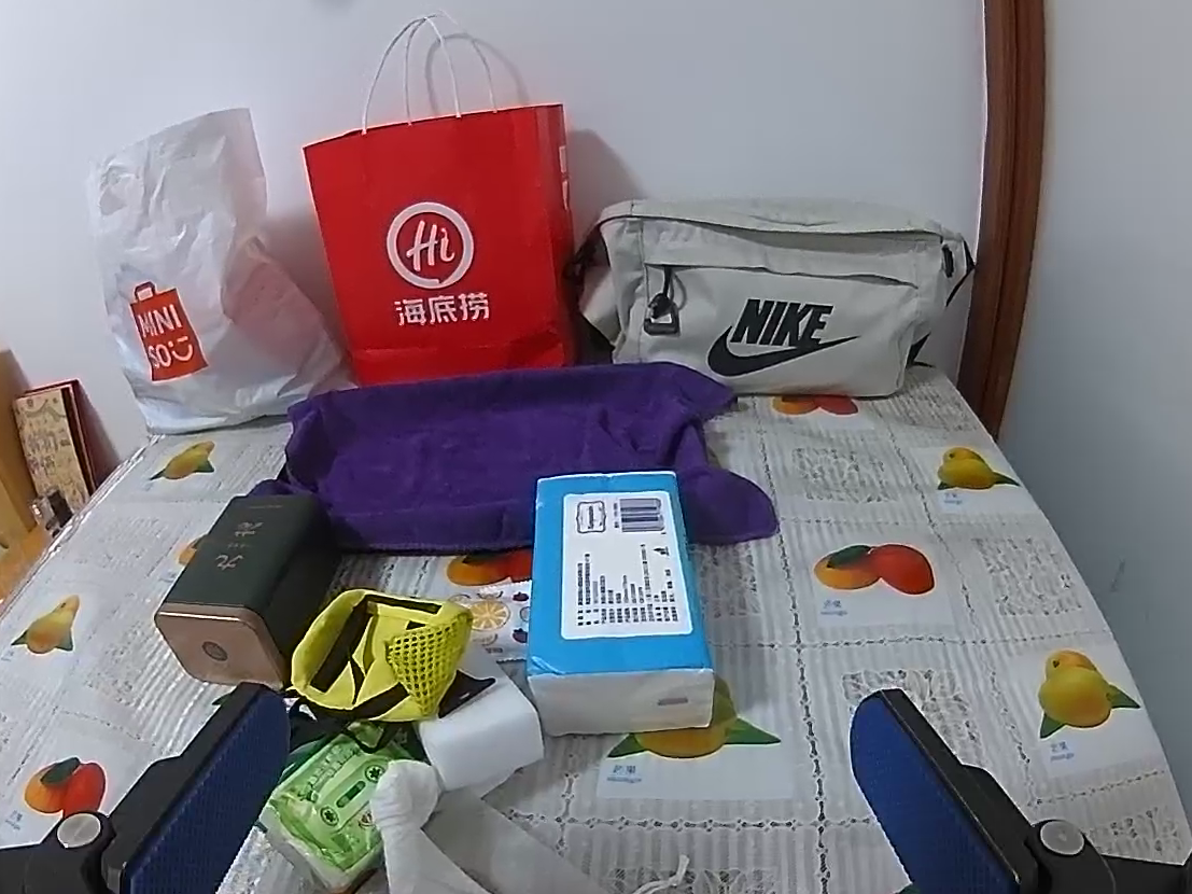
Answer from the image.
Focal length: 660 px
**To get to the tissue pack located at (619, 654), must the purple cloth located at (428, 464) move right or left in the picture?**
right

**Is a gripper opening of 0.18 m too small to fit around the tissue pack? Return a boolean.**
false

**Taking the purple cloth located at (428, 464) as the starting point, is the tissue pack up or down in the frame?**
down

